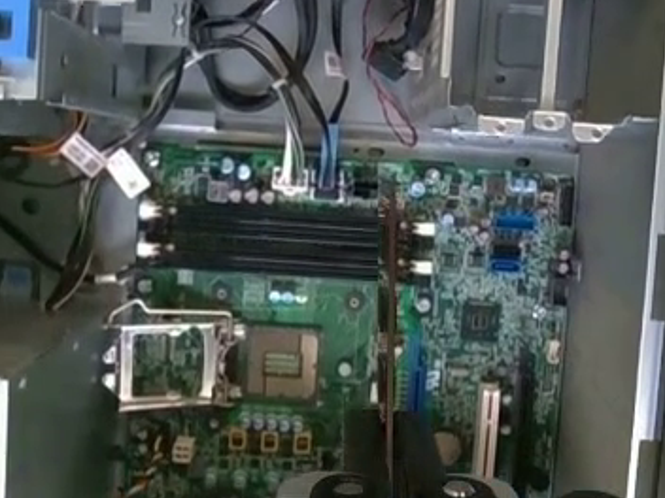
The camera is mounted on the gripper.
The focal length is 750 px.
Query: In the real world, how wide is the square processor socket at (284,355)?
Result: 3.8 cm
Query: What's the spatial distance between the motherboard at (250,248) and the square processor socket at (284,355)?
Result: 6.5 cm
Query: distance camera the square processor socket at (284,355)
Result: 42.2 cm
